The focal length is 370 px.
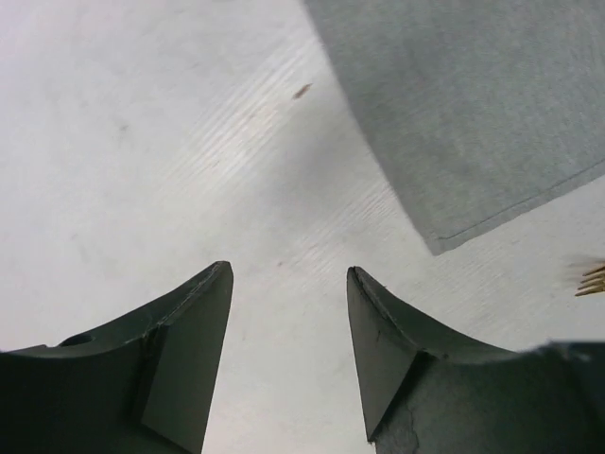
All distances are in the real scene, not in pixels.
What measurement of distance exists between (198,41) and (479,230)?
22.7cm

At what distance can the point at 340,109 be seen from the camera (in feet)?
0.785

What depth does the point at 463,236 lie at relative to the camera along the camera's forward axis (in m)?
0.266

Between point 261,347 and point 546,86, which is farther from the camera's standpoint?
point 261,347

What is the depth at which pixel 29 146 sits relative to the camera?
256 millimetres

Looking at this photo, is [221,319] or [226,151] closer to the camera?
[221,319]

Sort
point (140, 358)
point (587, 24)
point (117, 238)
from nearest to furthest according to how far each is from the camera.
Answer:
point (140, 358) → point (587, 24) → point (117, 238)

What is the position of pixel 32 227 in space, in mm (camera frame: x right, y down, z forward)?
(-202, -3, 278)

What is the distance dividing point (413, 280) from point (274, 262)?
0.346 feet

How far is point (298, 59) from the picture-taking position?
0.755 feet

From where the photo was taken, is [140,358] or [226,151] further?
[226,151]

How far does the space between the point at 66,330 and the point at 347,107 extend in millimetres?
288

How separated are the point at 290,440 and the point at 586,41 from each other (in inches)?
14.82

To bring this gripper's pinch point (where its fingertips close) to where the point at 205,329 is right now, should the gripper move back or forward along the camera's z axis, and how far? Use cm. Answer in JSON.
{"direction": "back", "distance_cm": 3.3}

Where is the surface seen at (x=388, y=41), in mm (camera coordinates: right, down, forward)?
(53, -115, 224)

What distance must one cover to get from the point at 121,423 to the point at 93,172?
0.784 feet

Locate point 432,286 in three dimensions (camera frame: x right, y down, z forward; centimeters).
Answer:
(10.0, 4.1, 28.1)

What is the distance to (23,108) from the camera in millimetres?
247

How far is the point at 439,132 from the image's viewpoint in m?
0.242

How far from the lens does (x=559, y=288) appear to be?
27.7 cm

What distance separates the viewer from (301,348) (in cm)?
30.5

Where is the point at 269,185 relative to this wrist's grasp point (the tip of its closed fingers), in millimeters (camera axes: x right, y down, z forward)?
(-16, -49, 109)

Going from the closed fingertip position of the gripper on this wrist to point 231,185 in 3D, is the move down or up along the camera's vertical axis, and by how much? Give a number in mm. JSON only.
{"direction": "up", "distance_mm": 49}

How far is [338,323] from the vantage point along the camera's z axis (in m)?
0.295

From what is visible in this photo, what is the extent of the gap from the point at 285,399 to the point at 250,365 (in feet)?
0.151

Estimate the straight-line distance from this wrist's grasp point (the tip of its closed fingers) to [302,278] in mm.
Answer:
135

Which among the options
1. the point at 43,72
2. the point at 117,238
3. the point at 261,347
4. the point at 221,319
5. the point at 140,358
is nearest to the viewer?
the point at 140,358
